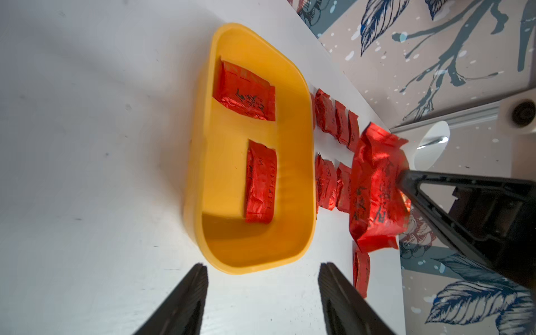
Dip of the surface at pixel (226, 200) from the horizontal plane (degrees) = 1
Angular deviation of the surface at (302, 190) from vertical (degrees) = 6
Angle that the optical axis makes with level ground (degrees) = 47
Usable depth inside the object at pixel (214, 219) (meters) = 0.06
